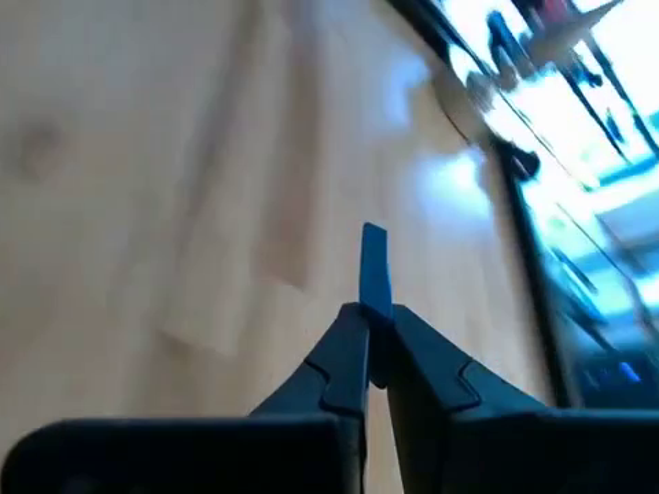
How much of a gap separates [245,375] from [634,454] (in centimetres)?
18.8

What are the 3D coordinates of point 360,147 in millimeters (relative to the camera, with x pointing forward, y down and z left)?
(365, -81, -25)

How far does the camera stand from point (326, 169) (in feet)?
1.042

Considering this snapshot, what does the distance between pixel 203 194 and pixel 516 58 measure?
0.455 meters

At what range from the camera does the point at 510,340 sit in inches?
16.50

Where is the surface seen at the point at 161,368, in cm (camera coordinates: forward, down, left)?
(18.0, 4.9, 6.8)

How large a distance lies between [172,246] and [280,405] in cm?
16.1

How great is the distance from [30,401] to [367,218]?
9.23 inches

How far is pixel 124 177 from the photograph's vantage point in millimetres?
203

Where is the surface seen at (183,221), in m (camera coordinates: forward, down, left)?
(0.216, -0.012, 0.071)

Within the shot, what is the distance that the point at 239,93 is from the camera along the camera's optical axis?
284mm

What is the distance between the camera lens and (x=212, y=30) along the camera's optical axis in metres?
0.289

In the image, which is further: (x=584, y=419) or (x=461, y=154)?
(x=461, y=154)

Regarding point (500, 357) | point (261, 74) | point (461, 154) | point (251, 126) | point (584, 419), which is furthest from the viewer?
point (461, 154)

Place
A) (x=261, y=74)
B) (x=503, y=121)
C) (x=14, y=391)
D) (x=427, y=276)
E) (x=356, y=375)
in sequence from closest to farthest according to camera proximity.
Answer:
1. (x=356, y=375)
2. (x=14, y=391)
3. (x=261, y=74)
4. (x=427, y=276)
5. (x=503, y=121)

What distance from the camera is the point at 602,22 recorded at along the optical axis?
47.3 cm

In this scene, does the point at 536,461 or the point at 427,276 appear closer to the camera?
the point at 536,461

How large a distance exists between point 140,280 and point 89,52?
0.387 ft

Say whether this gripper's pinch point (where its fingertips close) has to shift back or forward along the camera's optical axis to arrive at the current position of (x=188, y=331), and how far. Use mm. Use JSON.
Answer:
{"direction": "forward", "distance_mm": 86}

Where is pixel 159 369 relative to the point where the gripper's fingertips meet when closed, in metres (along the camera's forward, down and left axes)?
(0.071, 0.031, 0.080)

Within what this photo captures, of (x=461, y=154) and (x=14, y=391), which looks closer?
(x=14, y=391)

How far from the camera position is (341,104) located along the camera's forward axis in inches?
14.58

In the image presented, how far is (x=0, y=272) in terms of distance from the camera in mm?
154

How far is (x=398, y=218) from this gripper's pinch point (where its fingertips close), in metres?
0.261

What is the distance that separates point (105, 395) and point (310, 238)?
148 mm

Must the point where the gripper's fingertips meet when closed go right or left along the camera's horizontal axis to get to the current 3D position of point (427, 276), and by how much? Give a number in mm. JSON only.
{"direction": "right", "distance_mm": 67}

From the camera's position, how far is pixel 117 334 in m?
0.174
